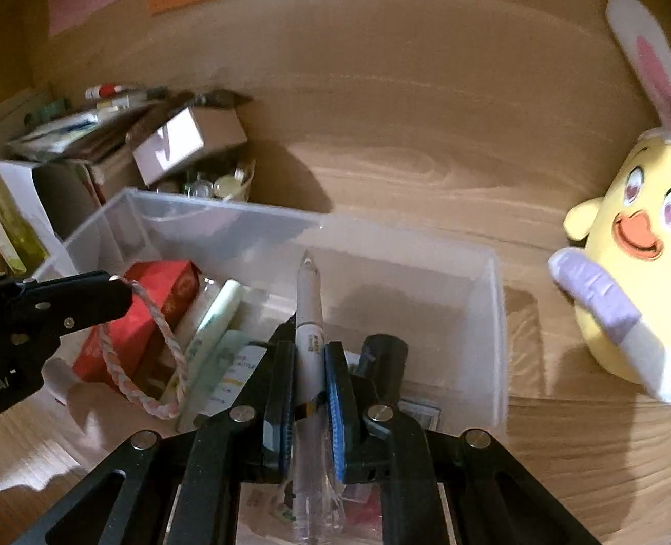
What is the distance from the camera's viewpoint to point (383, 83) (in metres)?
0.210

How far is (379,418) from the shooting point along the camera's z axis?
0.255 ft

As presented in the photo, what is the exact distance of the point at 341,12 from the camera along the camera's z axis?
17.5 centimetres

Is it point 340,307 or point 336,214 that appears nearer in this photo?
point 340,307

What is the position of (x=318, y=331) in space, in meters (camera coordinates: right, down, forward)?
(-0.007, 0.023, 0.124)

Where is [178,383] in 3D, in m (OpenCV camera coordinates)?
(-0.088, 0.063, 0.156)

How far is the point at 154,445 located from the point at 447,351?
0.176 meters

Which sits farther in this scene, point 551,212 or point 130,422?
point 551,212

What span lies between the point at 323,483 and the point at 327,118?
0.248m

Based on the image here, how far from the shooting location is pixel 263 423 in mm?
76

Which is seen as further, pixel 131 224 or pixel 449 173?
pixel 449 173

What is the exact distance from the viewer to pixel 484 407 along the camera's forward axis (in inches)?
4.11

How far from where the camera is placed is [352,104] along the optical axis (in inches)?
8.98

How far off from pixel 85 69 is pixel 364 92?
0.322 m

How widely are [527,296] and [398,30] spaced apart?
22.8 cm

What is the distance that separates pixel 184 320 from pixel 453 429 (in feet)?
0.566

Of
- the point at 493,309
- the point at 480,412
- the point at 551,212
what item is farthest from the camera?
the point at 551,212

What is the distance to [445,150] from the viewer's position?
9.23 inches

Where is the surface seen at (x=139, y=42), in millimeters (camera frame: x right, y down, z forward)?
(-184, -228, 204)

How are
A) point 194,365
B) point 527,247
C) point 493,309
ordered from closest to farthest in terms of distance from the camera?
point 493,309, point 194,365, point 527,247

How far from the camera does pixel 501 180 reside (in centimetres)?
23.7

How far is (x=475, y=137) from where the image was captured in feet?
0.721

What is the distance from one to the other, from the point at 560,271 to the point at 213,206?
23.6 cm
